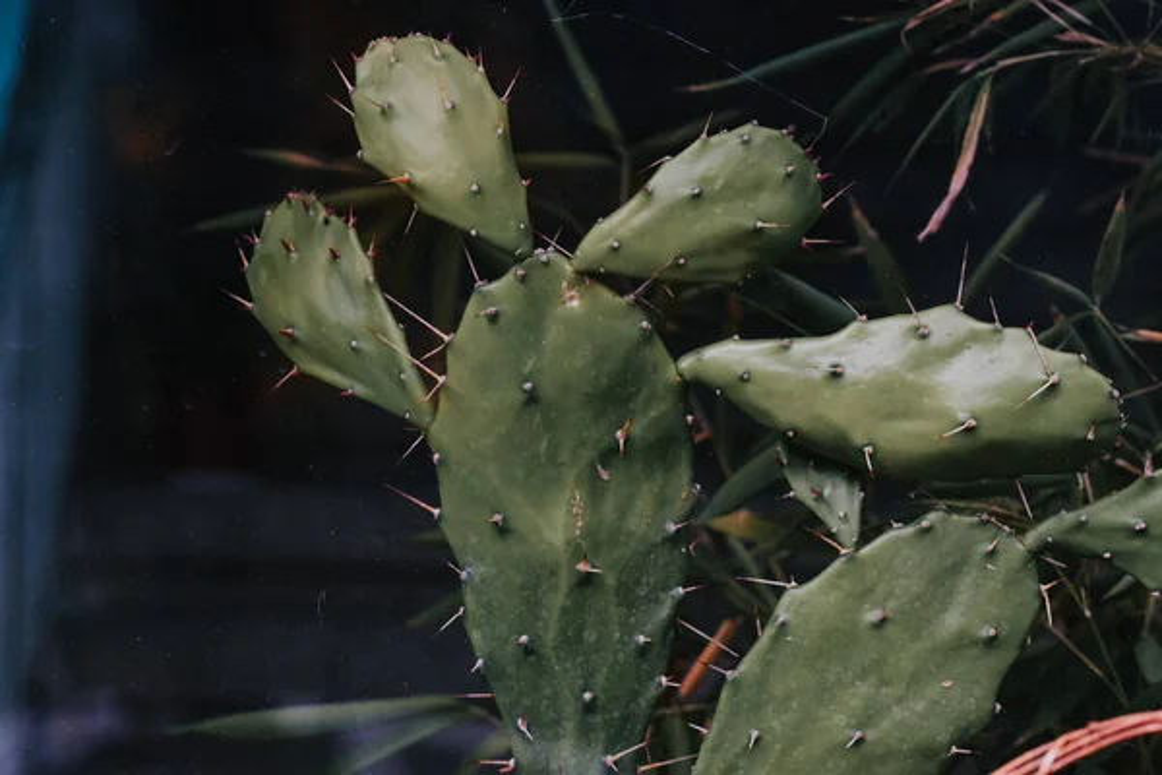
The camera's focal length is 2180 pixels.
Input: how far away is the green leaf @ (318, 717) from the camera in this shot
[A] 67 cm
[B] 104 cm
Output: B
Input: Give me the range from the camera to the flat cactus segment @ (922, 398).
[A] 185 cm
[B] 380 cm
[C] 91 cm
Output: C
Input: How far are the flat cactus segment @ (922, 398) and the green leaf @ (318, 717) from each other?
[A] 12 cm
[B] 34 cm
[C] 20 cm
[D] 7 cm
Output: B
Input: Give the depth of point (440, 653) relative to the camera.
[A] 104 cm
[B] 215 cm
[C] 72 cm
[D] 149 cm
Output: A
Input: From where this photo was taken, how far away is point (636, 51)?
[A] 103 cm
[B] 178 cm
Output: A
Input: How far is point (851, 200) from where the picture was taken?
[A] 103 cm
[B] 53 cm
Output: A
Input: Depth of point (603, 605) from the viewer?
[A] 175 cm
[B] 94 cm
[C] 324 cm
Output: B
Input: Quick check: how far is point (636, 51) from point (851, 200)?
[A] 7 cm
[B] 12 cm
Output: B
